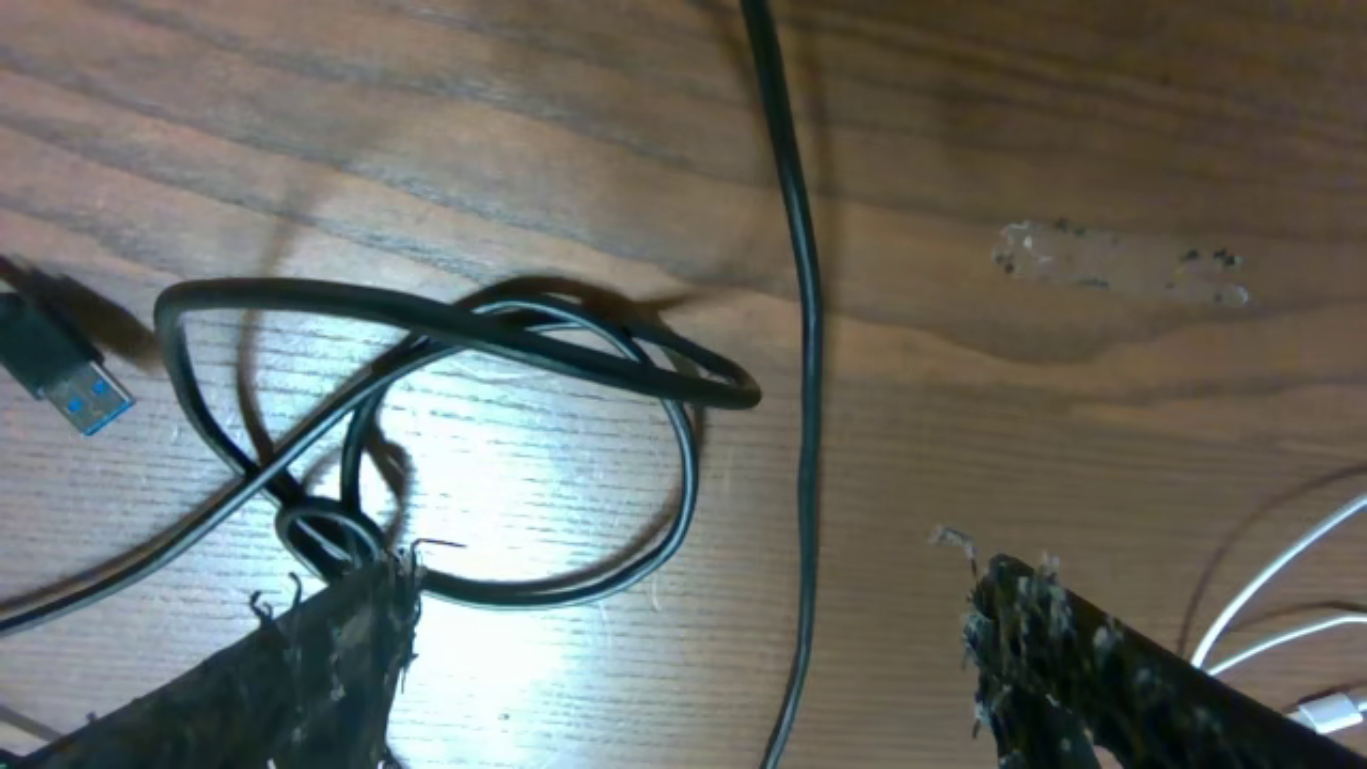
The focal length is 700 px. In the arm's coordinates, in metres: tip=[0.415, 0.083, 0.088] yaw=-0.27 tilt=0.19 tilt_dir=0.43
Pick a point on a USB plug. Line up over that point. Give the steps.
USB plug: pixel (50, 355)
Going straight down, the gripper lands at: (626, 402)
Offset right in the picture ≈ -0.128 m
Offset up in the picture ≈ 0.022 m
Picture right, in the arm's axes = (cos(yaw), sin(yaw)) = (cos(-0.27), sin(-0.27)) = (0.964, -0.267)
Picture up, in the arm's axes = (-sin(yaw), cos(yaw)) = (0.267, 0.964)
Move = offset right · picture right + offset up · picture up = -0.128 · (0.964, -0.267) + 0.022 · (0.267, 0.964) = (-0.118, 0.055) m
Goal = tip + move = (0.415, 0.083) + (-0.118, 0.055) = (0.297, 0.138) m
Length of the move = √((-0.118)² + 0.055²) = 0.130 m
Lined up before the move (within 0.02 m)? 0.130 ≥ 0.02, so no
